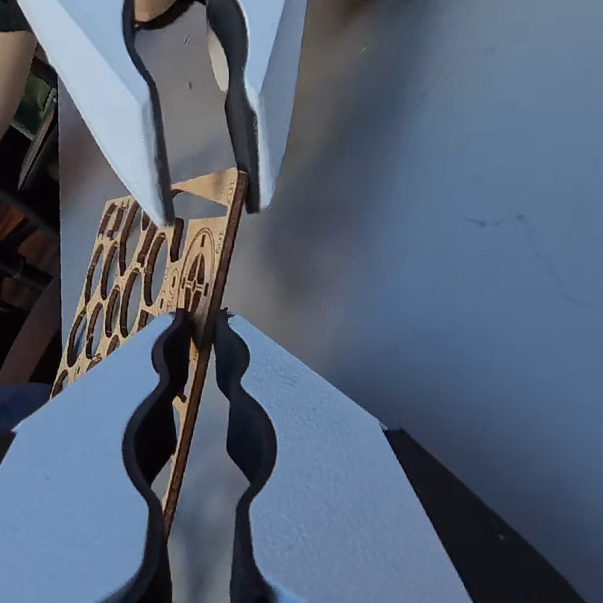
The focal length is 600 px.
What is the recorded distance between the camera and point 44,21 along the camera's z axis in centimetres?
13.0

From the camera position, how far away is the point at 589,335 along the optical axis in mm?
121

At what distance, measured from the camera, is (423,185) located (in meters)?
0.169

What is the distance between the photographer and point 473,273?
0.477ft

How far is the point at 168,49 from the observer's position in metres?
0.381

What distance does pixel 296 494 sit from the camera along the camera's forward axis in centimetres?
8.1
